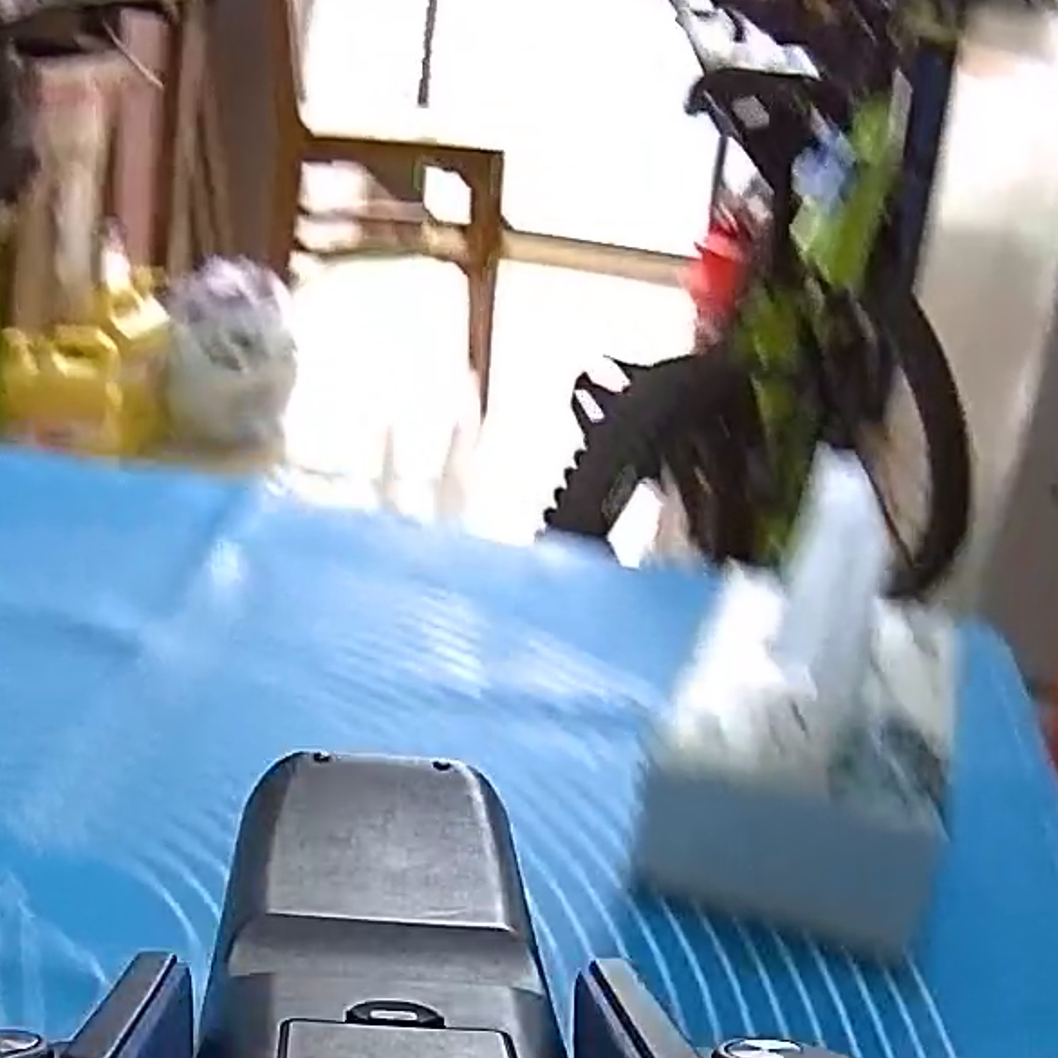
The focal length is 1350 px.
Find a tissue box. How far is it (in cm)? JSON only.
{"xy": [800, 836], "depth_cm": 36.7}
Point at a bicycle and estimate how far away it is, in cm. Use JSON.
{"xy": [820, 356], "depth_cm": 99.1}
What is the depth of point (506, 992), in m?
0.124
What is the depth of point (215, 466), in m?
1.800
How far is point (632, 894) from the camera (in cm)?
39.5
